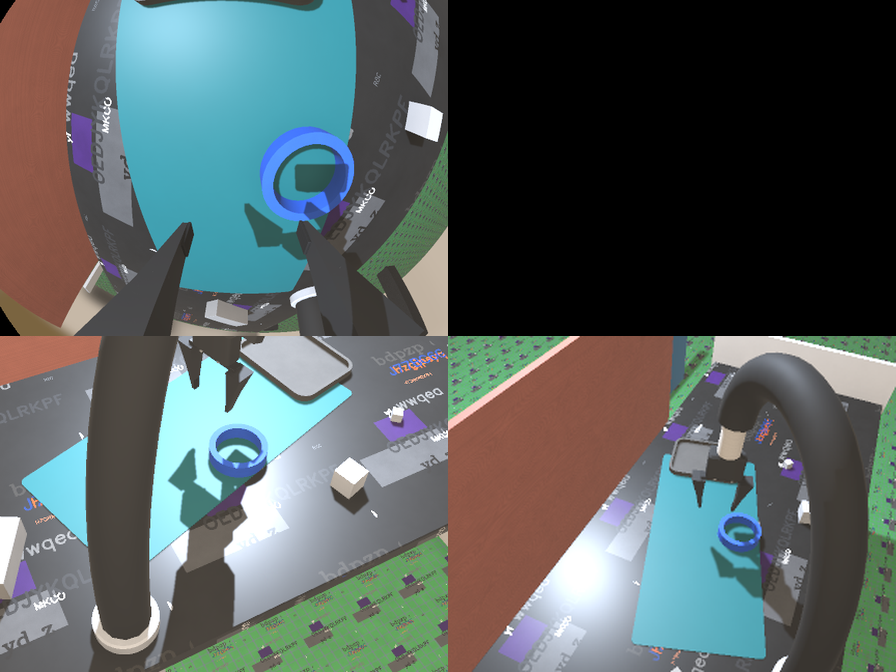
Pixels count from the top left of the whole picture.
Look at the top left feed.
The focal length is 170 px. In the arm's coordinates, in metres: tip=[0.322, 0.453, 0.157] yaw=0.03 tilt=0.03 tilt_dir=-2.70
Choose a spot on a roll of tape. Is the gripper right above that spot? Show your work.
Roll of tape: at (322, 198)
Spot straight below the gripper: (245, 170)
Error right in the image ~ 0.088 m
Error up in the image ~ -0.031 m
Image right, in the arm's axes = (cos(yaw), sin(yaw)) = (cos(0.03), sin(0.03)) = (1.000, 0.030)
Image up, in the arm's axes = (-sin(yaw), cos(yaw)) = (-0.030, 1.000)
Move = error right * image right + error up * image up = 0.088 * (1.000, 0.030) + (-0.031) * (-0.030, 1.000) = (0.089, -0.028) m
Target = tip + move = (0.322, 0.453) + (0.089, -0.028) = (0.411, 0.425) m
Distance to move = sqrt(0.089**2 + (-0.028)**2) = 0.093 m
Lined up (within 0.02 m)? 0.093 >= 0.02, so no
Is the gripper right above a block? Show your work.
Block: at (422, 121)
Spot straight below the gripper: (245, 170)
Error right in the image ~ 0.213 m
Error up in the image ~ 0.075 m
Image right, in the arm's axes = (cos(yaw), sin(yaw)) = (cos(0.03), sin(0.03)) = (1.000, 0.030)
Image up, in the arm's axes = (-sin(yaw), cos(yaw)) = (-0.030, 1.000)
Move = error right * image right + error up * image up = 0.213 * (1.000, 0.030) + 0.075 * (-0.030, 1.000) = (0.211, 0.081) m
Target = tip + move = (0.322, 0.453) + (0.211, 0.081) = (0.533, 0.534) m
Distance to move = sqrt(0.211**2 + 0.081**2) = 0.226 m
Lined up (within 0.02 m)? 0.226 >= 0.02, so no
